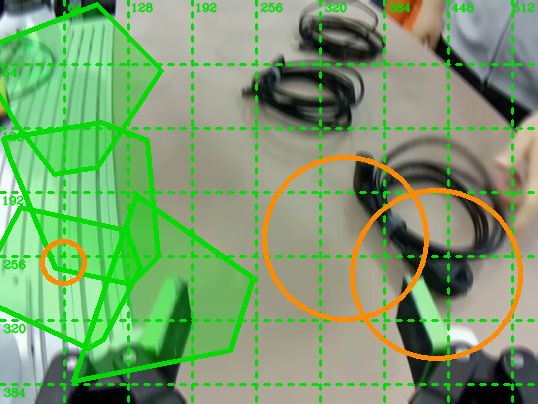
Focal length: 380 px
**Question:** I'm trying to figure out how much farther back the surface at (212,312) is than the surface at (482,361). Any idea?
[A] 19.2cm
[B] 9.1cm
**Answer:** A

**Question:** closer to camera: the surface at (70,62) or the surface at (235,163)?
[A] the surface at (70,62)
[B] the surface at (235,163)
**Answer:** B

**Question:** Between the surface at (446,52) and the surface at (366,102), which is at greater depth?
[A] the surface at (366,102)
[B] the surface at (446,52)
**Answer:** B

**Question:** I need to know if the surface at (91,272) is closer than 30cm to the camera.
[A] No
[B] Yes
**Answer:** A

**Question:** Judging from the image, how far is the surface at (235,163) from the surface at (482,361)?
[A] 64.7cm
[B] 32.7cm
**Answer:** B

